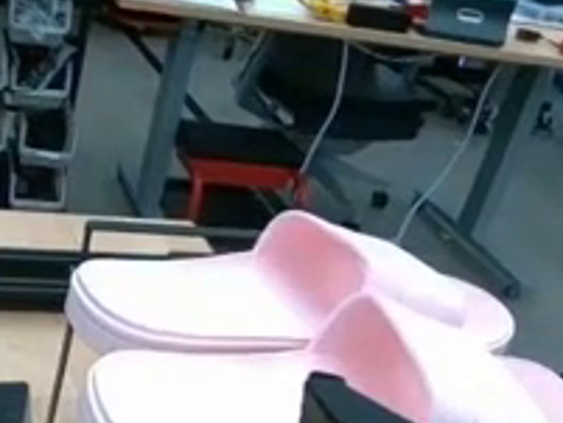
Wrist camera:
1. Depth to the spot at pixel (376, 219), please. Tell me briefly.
The spot at pixel (376, 219) has a depth from the camera of 335.4 centimetres.
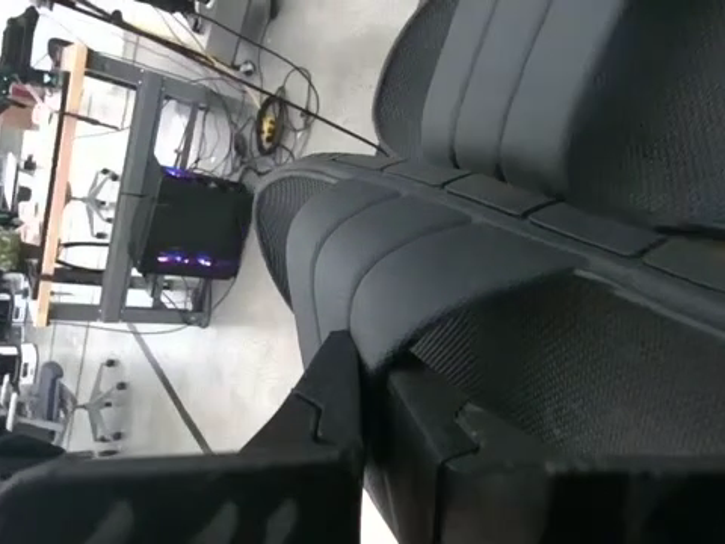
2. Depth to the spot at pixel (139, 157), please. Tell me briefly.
The spot at pixel (139, 157) has a depth from the camera of 212.4 centimetres.
